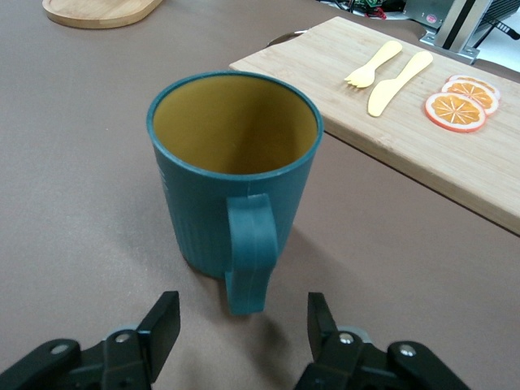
Input: If your eyes travel down the frame, which of the handle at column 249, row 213 or the cup is the final one they meet?
Output: the handle
Input: Would a stick that only spans the distance from the camera to the handle be long enough to touch the cup from the camera?
Output: no
Input: Suppose you tipped the photo onto its side so its top edge faced right. Which of the cup or the handle would sit nearer the left edge?
Output: the handle
